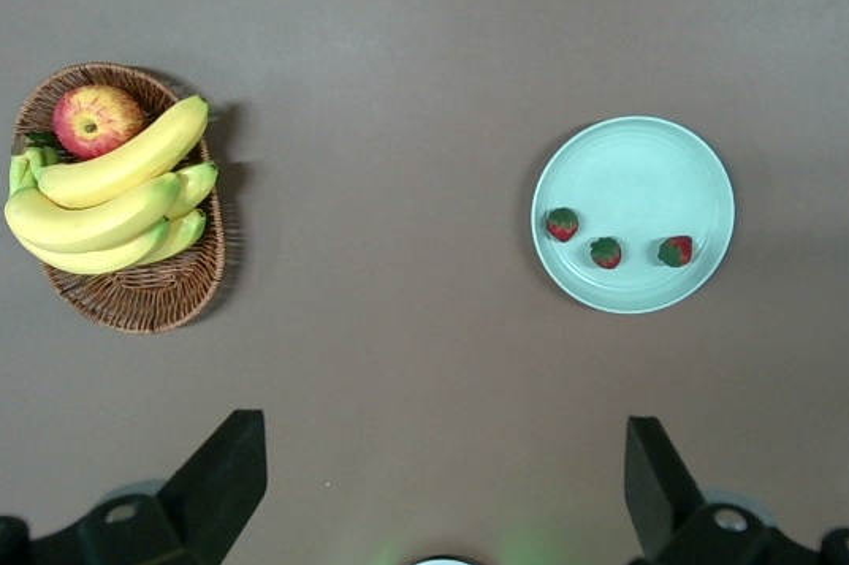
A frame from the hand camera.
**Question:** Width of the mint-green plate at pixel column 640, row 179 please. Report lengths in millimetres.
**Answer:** About 199 millimetres.

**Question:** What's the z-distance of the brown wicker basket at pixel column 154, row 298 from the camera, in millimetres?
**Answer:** About 662 millimetres.

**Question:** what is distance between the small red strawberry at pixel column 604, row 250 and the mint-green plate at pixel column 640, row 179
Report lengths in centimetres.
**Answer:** About 8.1 centimetres.

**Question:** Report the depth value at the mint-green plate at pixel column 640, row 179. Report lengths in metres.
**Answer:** About 0.617 metres.

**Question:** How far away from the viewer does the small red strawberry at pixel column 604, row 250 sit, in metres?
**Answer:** About 0.611 metres.

